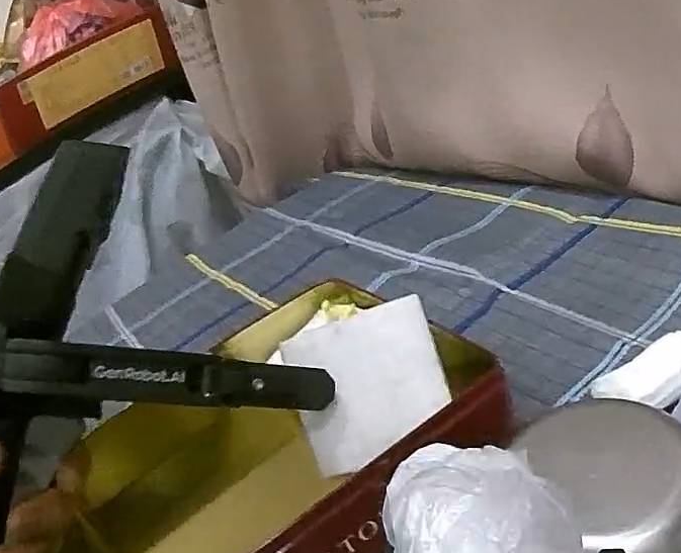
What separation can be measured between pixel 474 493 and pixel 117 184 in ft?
0.642

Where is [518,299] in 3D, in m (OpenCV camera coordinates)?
(0.119, 0.015, 0.409)

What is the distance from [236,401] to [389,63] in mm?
472

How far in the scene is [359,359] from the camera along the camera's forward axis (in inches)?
11.36

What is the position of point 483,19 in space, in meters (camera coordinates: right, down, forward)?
(0.109, -0.228, 0.504)

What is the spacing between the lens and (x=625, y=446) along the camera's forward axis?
0.220 m

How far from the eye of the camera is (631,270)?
1.280 feet

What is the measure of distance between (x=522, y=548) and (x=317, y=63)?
73.1 cm

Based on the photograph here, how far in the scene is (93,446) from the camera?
1.199ft

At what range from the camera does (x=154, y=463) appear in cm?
39.1

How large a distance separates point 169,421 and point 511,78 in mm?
385

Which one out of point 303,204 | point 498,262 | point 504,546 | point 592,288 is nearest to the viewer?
point 504,546

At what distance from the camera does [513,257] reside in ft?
1.512

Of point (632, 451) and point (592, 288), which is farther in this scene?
point (592, 288)

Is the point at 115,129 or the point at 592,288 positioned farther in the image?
the point at 115,129

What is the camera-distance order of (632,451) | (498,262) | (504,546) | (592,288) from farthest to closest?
1. (498,262)
2. (592,288)
3. (632,451)
4. (504,546)

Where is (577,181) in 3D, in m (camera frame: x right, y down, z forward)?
(0.196, -0.087, 0.503)

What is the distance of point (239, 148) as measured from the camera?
2.749 ft

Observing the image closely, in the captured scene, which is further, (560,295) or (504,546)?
(560,295)

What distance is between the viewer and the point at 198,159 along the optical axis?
109.7cm

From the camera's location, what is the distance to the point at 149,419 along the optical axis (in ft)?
1.269

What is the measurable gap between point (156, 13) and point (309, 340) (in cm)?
94.9

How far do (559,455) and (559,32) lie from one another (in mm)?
360
